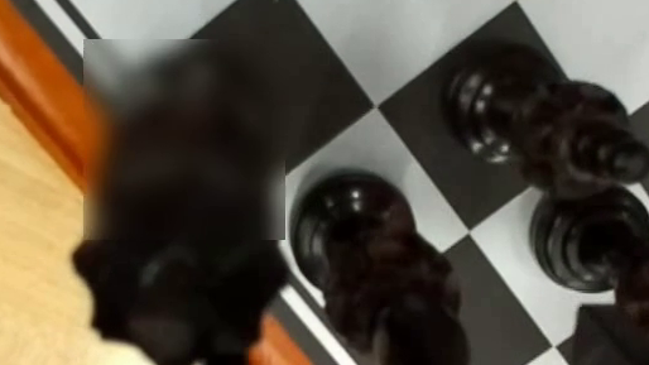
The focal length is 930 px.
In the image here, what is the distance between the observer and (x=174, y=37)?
0.698 ft

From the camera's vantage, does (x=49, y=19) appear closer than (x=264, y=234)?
No

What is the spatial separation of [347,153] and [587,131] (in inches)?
2.72

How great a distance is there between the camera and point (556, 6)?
22.2 centimetres

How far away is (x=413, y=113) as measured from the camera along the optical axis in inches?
8.79

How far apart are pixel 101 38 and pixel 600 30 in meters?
0.12

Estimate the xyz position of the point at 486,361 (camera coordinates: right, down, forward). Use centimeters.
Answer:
(4.2, 4.7, 24.1)

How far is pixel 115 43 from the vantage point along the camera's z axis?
21.0cm

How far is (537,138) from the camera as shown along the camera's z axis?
0.17m

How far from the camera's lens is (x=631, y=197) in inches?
8.97

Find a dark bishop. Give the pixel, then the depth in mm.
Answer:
(418, 339), 153 mm

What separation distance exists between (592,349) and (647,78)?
0.09 m

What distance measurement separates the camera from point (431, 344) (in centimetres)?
15.2

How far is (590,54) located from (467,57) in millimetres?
29

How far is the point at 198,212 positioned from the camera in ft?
0.37

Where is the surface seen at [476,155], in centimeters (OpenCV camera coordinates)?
(3.5, -0.6, 22.2)

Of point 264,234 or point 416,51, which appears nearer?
point 264,234

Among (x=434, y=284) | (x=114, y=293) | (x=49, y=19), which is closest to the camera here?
(x=114, y=293)
